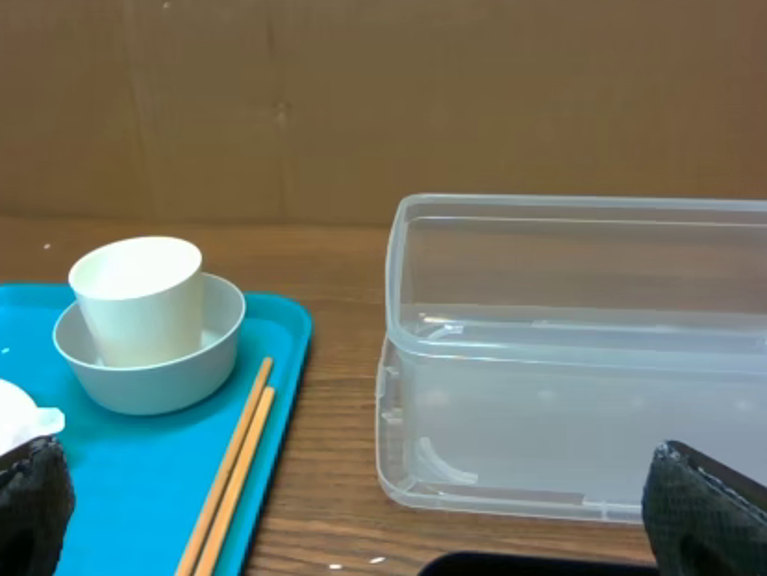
Placing a thin print of this photo face down on a lightbox and looking down through the paper, which side would the bowl at pixel x=163, y=386 appear on: right or left? Return JSON. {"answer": "right"}
Were the photo reflected across its vertical midline, where would the white cup end up, left or right? Return JSON. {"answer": "right"}
Answer true or false: in the wrist camera view, the gripper is to the left of the white cup. Return JSON. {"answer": "false"}
Does the left side of the frame lie nearer to the bowl at pixel x=163, y=386 than the right side does? Return JSON. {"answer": "yes"}
Would turning the camera left swing it toward or away from the teal tray at pixel x=143, y=460? Return JSON. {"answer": "toward"}
